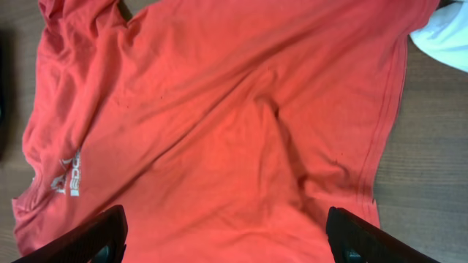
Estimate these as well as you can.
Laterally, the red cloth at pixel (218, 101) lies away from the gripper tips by 2 cm left.
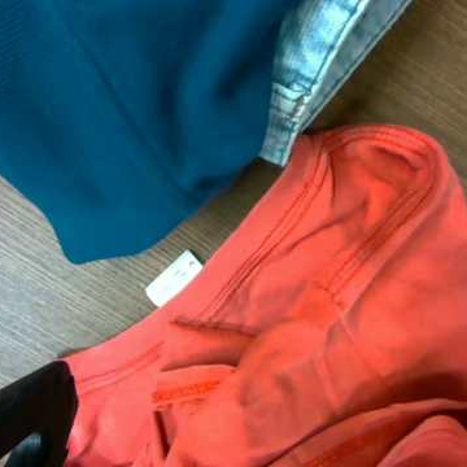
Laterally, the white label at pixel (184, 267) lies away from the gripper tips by 5 cm left.
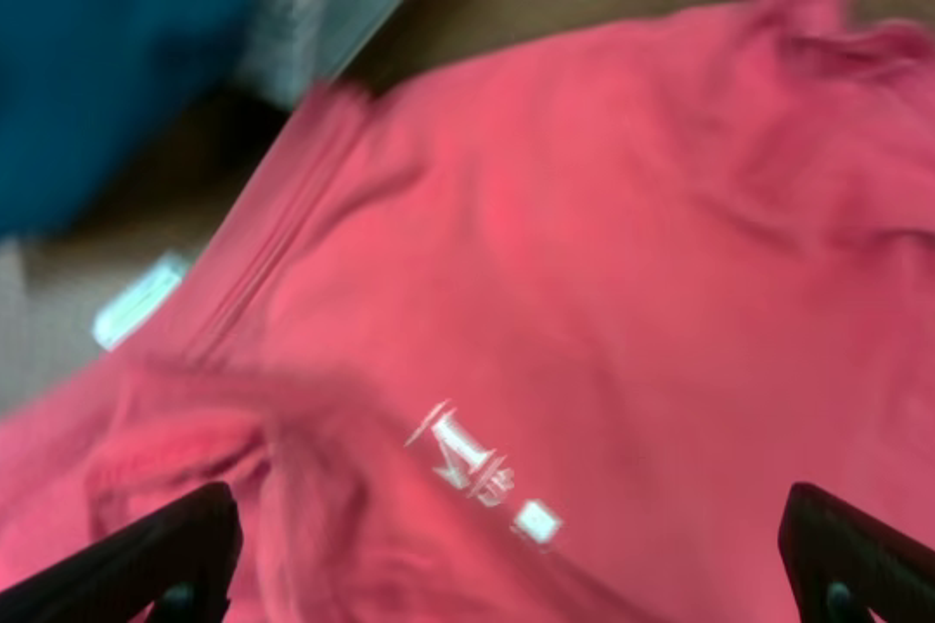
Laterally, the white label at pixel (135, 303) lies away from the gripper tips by 13 cm left.
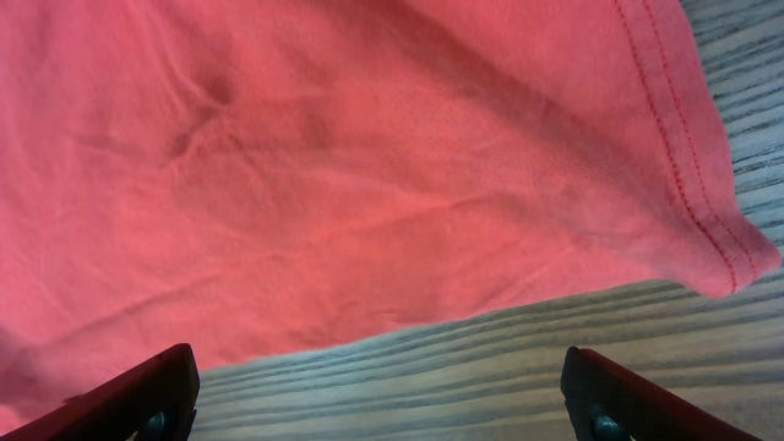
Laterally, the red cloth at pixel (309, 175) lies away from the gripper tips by 3 cm left.
